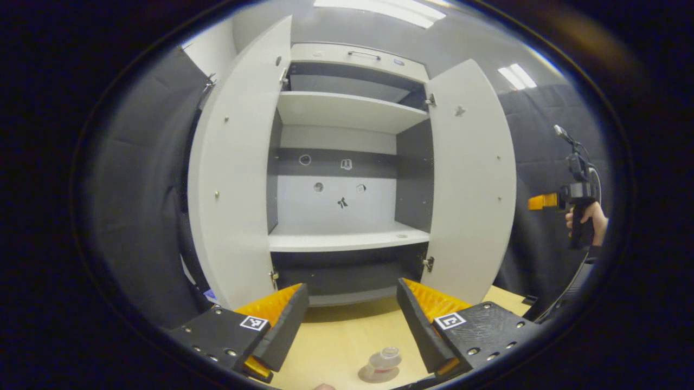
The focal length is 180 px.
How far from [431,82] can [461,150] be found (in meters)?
0.34

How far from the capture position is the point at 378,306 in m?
0.55

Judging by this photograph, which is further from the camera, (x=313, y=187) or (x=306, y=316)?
(x=313, y=187)

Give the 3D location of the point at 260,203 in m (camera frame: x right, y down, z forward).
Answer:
(-0.182, 0.015, 0.327)

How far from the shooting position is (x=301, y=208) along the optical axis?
672 mm

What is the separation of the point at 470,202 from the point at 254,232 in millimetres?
488

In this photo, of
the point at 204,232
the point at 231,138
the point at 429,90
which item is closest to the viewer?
the point at 204,232

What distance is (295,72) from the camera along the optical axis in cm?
44.0

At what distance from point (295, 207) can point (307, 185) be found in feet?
0.36

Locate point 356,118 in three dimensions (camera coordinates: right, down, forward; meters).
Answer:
(0.031, -0.334, 0.579)

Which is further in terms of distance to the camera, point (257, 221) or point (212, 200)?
point (257, 221)

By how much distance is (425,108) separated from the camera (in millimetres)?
497

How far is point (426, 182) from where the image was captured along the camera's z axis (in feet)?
1.80

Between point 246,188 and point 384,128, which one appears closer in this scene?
point 246,188

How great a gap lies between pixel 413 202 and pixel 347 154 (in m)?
0.34

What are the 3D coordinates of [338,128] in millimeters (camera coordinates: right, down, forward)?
(-43, -333, 681)

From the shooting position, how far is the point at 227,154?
6.50 inches

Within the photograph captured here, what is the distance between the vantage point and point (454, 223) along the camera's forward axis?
410mm

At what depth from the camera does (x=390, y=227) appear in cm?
63.7

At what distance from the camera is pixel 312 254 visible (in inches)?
25.75

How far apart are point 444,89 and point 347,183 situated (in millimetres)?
559

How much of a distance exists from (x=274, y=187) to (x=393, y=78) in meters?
0.63

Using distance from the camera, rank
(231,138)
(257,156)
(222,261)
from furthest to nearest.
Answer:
(257,156) → (231,138) → (222,261)
